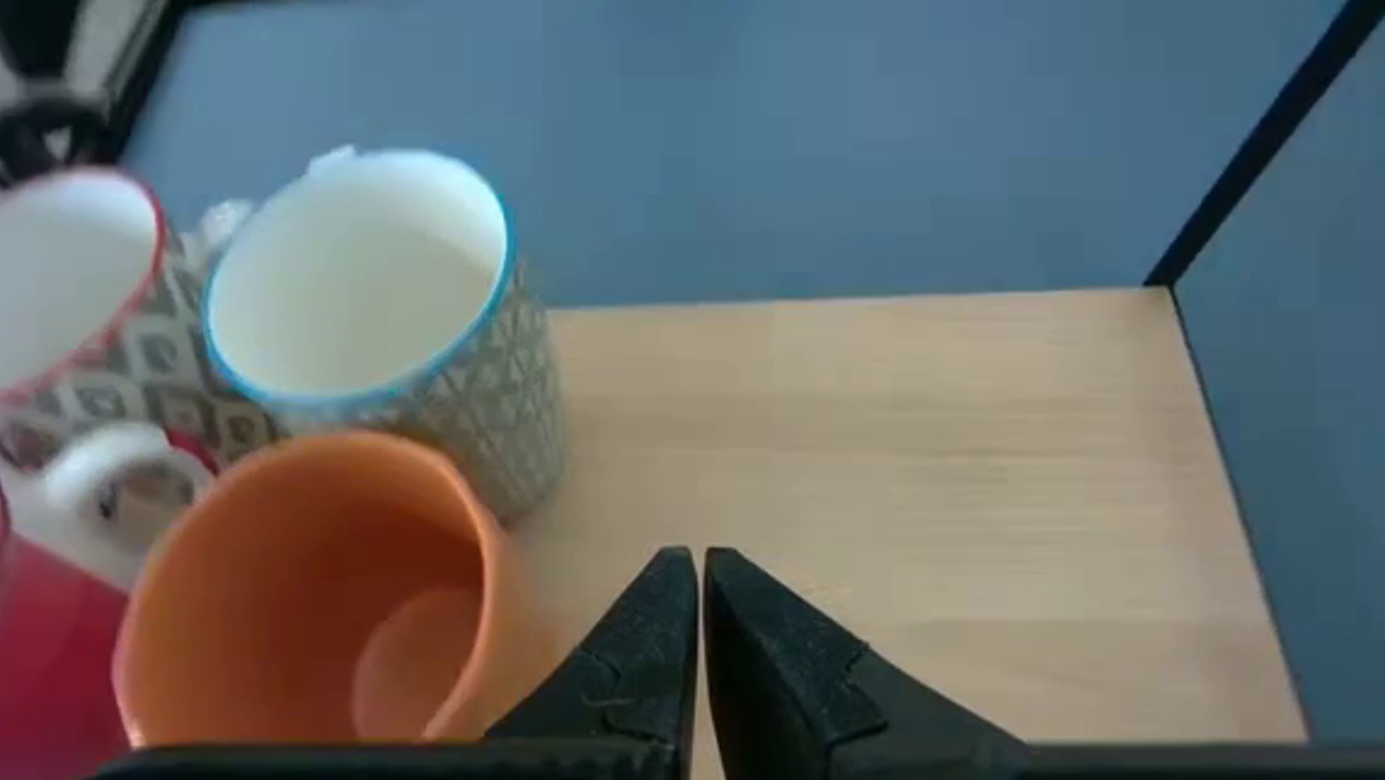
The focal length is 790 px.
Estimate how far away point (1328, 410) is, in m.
0.288
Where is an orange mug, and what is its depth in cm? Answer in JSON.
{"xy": [332, 621], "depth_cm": 22.9}
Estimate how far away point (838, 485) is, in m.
0.262
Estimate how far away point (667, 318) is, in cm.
30.4
